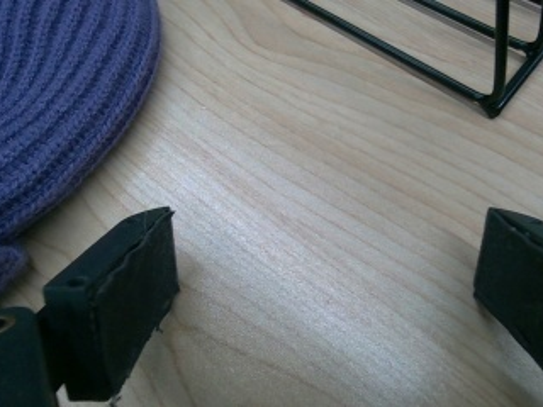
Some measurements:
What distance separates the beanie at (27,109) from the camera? ~12 centimetres
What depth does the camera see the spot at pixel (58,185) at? ~11 centimetres
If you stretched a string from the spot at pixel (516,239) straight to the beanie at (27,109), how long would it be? ~14 centimetres
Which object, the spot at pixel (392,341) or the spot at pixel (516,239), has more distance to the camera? the spot at pixel (392,341)
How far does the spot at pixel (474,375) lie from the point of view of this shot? ~9 centimetres
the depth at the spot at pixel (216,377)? ~9 centimetres
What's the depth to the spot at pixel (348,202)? ~11 centimetres
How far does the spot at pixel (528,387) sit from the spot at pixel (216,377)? ~8 centimetres
